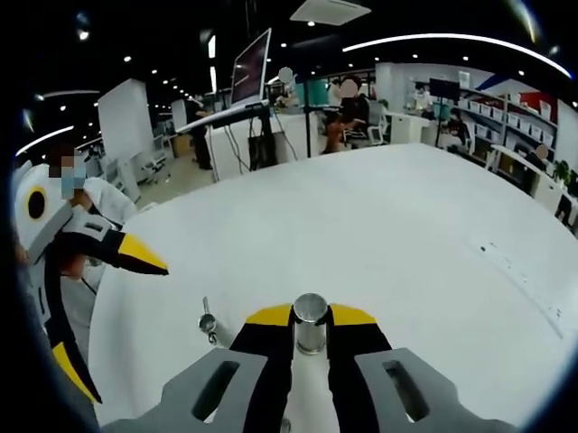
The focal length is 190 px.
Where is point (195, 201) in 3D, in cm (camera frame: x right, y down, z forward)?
(-23.2, -4.1, 37.3)

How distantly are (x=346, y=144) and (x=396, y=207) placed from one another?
221.1 cm

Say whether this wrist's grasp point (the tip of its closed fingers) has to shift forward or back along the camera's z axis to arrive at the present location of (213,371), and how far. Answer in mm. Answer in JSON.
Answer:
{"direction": "back", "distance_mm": 82}

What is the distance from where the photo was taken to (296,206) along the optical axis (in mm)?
322

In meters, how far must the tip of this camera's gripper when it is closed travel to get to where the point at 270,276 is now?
0.087

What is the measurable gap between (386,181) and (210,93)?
5094mm

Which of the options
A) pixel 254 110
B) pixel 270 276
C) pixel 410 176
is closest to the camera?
pixel 270 276

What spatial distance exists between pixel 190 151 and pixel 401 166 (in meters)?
4.637

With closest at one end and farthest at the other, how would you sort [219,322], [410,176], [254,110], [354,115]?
[219,322], [410,176], [254,110], [354,115]

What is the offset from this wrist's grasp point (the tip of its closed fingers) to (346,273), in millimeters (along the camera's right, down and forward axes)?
(45, -3, 74)

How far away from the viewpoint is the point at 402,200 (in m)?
0.315

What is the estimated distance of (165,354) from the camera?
4.59 inches

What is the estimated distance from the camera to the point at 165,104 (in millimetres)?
3211

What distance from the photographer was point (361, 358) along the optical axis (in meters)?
0.053

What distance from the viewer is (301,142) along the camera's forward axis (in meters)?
1.903

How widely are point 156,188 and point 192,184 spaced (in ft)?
2.913

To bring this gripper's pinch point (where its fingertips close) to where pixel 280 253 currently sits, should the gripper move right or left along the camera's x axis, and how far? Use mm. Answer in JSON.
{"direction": "left", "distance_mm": 30}

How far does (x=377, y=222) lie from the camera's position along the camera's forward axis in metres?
0.269

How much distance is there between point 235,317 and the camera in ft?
0.528

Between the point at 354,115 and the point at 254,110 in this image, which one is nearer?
the point at 254,110

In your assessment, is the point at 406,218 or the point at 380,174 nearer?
the point at 406,218

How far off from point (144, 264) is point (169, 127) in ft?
16.751

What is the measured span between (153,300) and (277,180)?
33.8 cm

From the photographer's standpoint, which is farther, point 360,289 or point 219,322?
point 360,289

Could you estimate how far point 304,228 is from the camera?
10.62 inches

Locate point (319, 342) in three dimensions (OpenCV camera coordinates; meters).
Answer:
(0.013, 0.090, 0.120)

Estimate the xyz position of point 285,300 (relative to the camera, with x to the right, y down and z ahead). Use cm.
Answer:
(-1.5, 8.0, 17.7)
